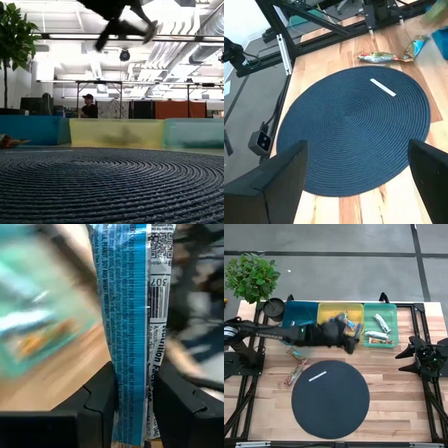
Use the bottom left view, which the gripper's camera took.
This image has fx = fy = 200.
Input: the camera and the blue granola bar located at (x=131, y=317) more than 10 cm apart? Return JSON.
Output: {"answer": false}
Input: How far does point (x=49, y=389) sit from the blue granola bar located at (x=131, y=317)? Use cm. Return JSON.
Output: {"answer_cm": 29.0}
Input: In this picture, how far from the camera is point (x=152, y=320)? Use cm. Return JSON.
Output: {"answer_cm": 8.0}
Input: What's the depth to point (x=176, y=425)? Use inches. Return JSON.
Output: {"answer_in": 2.8}
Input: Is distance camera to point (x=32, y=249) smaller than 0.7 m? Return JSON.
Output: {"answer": true}
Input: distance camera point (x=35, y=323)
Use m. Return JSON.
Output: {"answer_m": 0.370}
